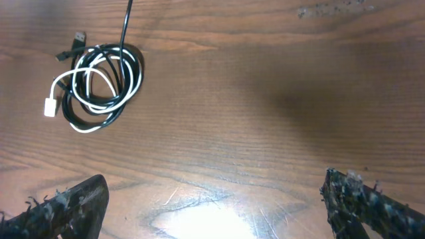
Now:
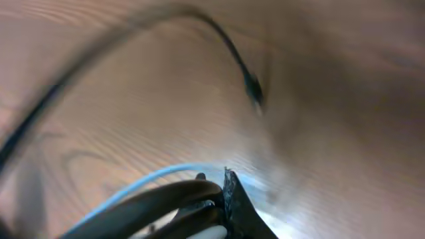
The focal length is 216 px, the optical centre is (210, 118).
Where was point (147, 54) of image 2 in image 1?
[51, 73]
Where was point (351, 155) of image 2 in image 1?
[195, 106]
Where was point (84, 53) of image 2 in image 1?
out of view
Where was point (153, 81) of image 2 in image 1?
[59, 92]
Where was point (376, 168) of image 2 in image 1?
[208, 109]
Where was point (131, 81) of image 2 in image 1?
[40, 97]
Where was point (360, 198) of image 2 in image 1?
[203, 129]
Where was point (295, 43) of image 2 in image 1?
[154, 45]
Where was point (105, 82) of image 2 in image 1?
[16, 103]
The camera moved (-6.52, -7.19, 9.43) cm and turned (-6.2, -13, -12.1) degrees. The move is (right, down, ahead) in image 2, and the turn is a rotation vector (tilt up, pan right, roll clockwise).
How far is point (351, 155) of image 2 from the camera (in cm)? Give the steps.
Same point in image 1: (195, 106)
Lens distortion: small
Corrected for the turn = (195, 106) rotated by (6.2, 13, 12.1) degrees = (250, 84)
Shift in x = 250 - 351 = -101 px
Pixels from centre = 250 - 210 = 40 px
Depth = (focal length * move right - pixels from centre * move ahead) / shift = (216 * (-6.52) - 40 * 9.43) / (-101) = (-1408.32 - 377.2) / (-101) = -1785.52 / (-101) = 17.7 cm
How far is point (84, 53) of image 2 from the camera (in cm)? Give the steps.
Same point in image 1: out of view, so can't triangulate
Depth by eye ≈ 34.7 cm
